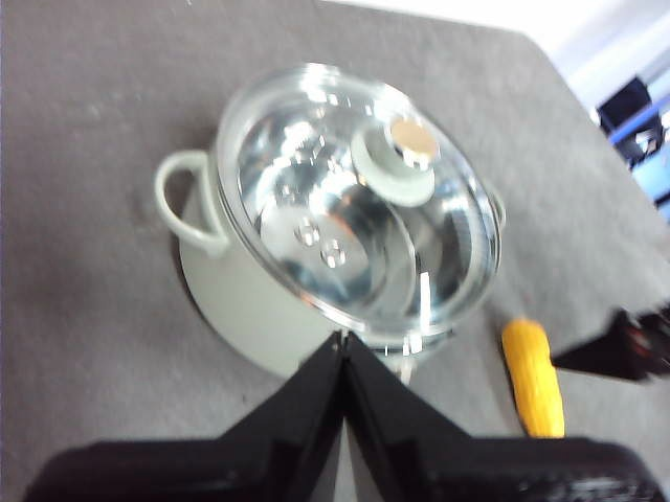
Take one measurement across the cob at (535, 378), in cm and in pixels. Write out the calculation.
Actual size ≈ 4.7 cm
Edges: (511, 384), (557, 373)
Size in the image = √((557 - 511)² + (384 - 373)²) = 47 px
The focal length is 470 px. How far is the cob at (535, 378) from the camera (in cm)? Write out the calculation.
Distance from the camera = focal length × actual size / size in the image = 470 × 4.7 / 47 = 47.0 cm
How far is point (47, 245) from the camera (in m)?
0.37
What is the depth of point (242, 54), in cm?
56.3
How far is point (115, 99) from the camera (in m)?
0.46
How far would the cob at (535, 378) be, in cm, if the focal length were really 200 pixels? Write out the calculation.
Distance from the camera = focal length × actual size / size in the image = 200 × 4.7 / 47 = 20.0 cm
